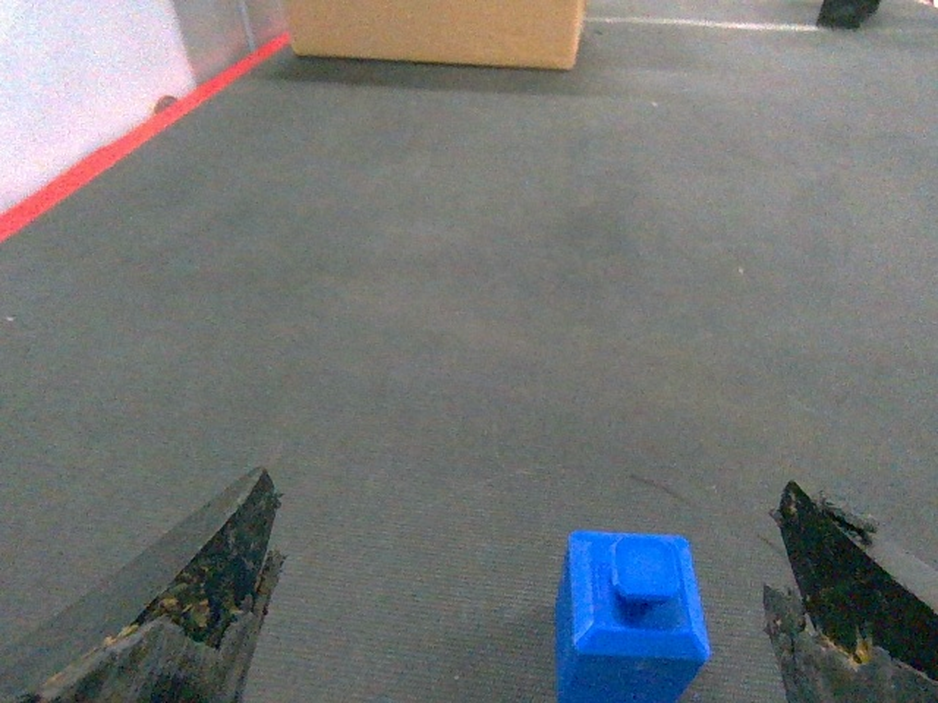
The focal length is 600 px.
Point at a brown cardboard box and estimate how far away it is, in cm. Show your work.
Location: (317, 22)
Edges: (290, 34), (579, 34)
Size in pixels = 579 - 290 = 289 px
Real size: about 45.6 cm
Distance = focal length * real size / size in pixels = 600 * 45.6 / 289 = 94.7 cm
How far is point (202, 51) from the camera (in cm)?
87.8
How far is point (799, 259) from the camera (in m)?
0.511
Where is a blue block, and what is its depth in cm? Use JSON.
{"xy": [633, 645], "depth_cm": 19.8}
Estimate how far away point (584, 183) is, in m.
0.622
